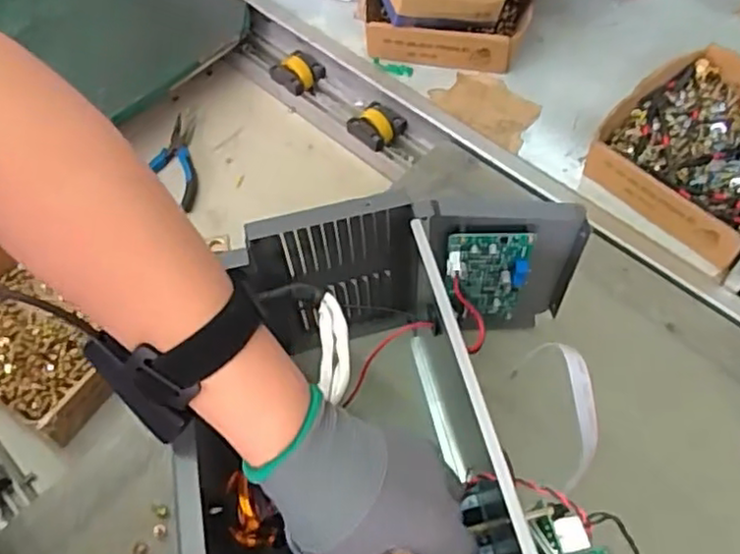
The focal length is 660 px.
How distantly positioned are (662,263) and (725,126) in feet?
0.596

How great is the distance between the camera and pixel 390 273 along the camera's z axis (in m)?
0.579

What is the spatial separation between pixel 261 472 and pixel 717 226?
0.497 metres

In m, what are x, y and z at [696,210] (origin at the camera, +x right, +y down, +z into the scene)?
(0.310, -0.065, 0.630)

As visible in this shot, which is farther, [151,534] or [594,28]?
[594,28]

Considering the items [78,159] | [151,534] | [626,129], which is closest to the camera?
[78,159]

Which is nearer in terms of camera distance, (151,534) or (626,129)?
(151,534)

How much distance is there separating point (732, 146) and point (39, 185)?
2.220ft

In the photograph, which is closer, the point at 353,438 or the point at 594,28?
the point at 353,438

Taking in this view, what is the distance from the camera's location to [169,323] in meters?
0.308

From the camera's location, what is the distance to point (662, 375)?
0.617m

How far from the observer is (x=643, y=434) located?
0.601 meters

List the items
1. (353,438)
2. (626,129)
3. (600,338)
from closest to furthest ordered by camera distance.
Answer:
1. (353,438)
2. (600,338)
3. (626,129)

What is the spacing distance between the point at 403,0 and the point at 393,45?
2.61 inches

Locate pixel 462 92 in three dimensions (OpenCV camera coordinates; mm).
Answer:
(113, -227, 795)

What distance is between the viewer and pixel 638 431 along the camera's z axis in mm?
603

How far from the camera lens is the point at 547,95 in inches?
31.14

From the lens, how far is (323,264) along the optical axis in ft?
1.773

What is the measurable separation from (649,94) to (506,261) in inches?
13.51

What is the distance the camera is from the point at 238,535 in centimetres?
44.7

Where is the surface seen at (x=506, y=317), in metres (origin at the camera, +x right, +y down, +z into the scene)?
(0.124, 0.035, 0.612)

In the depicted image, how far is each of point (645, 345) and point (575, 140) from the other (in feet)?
0.821

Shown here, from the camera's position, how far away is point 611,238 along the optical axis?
0.679 meters
